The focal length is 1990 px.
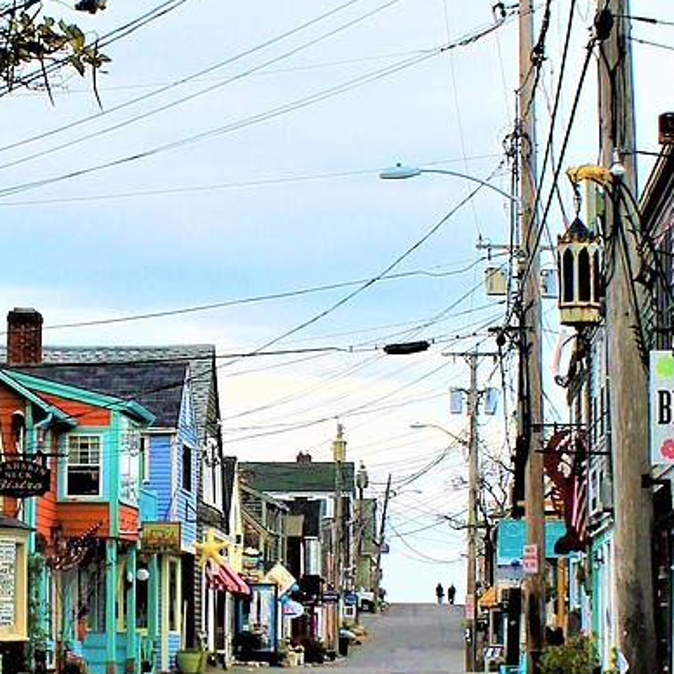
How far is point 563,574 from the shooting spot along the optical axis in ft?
146

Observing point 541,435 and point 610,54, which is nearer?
point 610,54

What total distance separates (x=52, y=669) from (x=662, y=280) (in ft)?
73.8

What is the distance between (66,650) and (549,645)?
11.3m

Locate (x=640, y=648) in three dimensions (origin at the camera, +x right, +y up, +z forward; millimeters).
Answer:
(2735, -2816, 18143)

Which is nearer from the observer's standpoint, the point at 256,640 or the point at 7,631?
the point at 7,631

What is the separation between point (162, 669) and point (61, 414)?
1283cm

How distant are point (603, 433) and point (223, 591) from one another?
30419 mm

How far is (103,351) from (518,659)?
71.7 feet

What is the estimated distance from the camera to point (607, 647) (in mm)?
37242

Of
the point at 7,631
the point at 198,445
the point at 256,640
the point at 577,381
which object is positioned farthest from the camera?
the point at 256,640

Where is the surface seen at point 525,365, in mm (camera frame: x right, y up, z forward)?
(3215, -488, 34170)

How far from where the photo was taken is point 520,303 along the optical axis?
35407 millimetres

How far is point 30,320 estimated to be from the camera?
139 ft

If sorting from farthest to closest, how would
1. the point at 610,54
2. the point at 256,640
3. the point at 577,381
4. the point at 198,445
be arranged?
the point at 256,640 → the point at 198,445 → the point at 577,381 → the point at 610,54

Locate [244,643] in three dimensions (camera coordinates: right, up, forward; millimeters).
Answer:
(-3254, -10713, 69706)

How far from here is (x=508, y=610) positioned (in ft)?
143

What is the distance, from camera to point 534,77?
32.5 metres

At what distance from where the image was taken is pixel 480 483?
7330 centimetres

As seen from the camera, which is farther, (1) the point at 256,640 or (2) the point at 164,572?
(1) the point at 256,640

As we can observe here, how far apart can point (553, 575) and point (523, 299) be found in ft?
67.8

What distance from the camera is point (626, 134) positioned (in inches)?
697

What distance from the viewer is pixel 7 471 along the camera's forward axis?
3287cm
